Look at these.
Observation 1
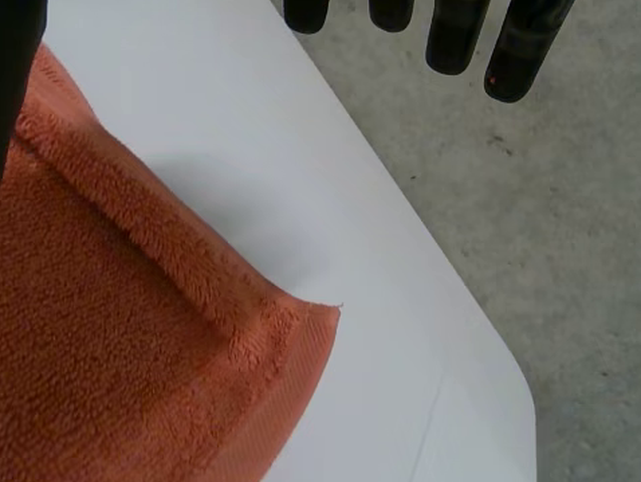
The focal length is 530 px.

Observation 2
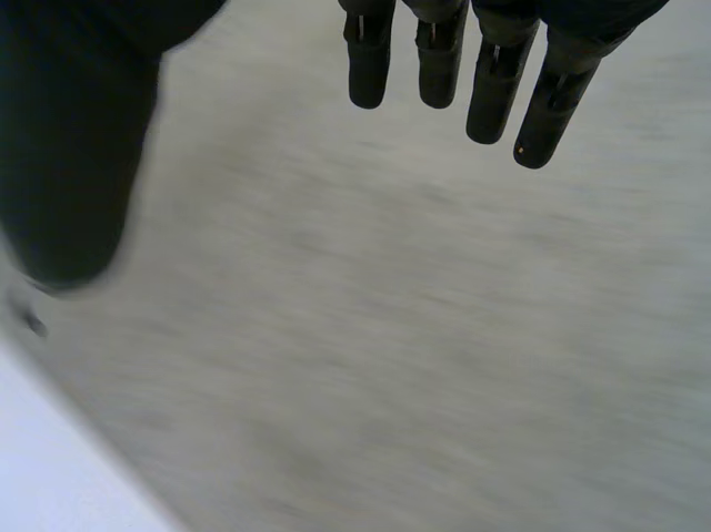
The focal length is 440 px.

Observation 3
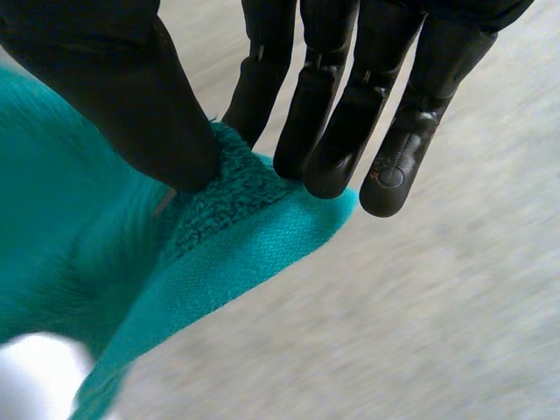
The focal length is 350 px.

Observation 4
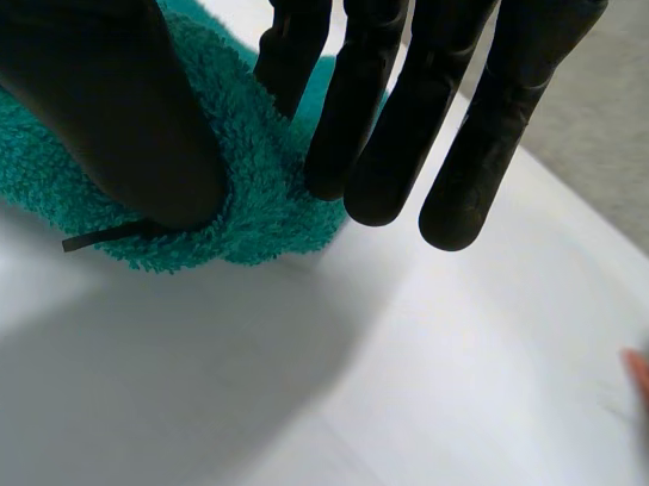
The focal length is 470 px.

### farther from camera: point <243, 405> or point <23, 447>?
point <243, 405>

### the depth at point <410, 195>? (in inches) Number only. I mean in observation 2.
25.2

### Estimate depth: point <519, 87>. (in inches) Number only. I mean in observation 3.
23.1

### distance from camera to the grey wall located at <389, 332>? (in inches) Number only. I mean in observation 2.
23.6

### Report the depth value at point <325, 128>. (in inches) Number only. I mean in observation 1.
18.7

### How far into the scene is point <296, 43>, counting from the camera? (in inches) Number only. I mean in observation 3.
23.4

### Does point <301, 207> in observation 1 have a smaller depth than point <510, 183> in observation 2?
yes

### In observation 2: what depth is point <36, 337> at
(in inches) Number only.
24.7

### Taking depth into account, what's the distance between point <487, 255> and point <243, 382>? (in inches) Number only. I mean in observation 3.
17.3

